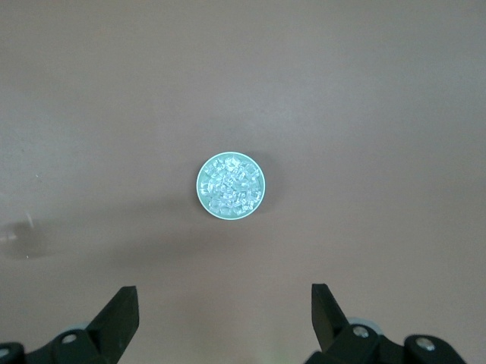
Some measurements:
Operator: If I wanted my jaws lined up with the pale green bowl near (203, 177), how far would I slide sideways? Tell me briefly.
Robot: Best guess: 6.7 centimeters to the left.
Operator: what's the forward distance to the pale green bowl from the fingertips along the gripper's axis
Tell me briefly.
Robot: Approx. 42.2 centimeters.
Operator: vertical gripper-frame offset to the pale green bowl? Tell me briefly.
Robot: A correction of 2.2 centimeters up.
